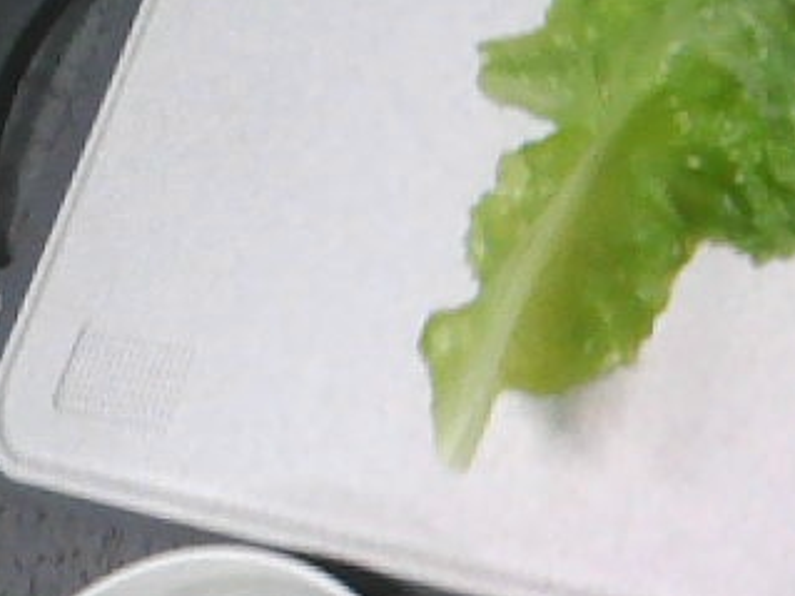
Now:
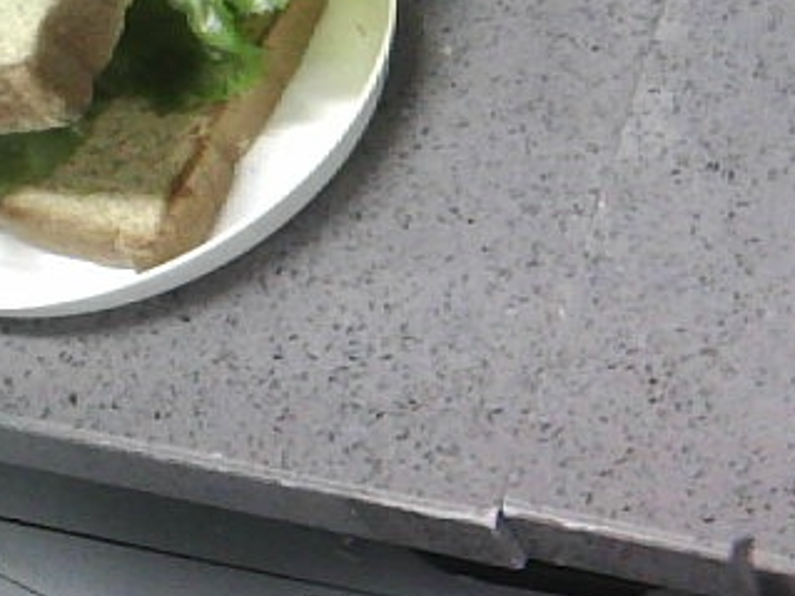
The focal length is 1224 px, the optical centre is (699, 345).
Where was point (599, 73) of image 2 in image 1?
out of view
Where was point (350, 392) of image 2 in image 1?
out of view
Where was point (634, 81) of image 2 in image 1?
out of view
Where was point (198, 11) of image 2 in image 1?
out of view
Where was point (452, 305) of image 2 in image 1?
out of view
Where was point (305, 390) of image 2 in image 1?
out of view
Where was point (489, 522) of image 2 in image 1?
out of view
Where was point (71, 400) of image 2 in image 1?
out of view
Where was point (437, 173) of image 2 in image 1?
out of view
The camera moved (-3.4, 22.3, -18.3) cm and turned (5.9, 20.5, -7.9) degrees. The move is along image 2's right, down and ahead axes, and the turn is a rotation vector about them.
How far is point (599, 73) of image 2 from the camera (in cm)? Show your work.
Match in image 1: out of view, so can't triangulate
Depth ≈ 36.9 cm
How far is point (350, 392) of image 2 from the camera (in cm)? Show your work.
Match in image 1: out of view, so can't triangulate
Depth ≈ 32.4 cm
